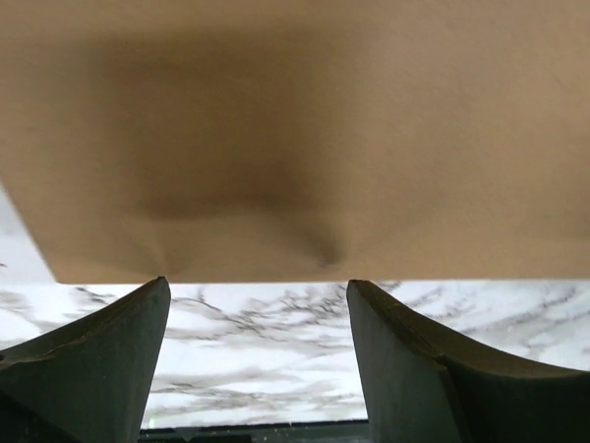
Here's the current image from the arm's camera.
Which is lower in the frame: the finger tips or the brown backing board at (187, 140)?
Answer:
The finger tips
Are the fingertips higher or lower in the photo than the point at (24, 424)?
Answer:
Higher
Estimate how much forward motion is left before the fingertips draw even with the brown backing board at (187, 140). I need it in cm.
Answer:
About 1.5 cm
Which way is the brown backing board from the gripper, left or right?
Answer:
Left
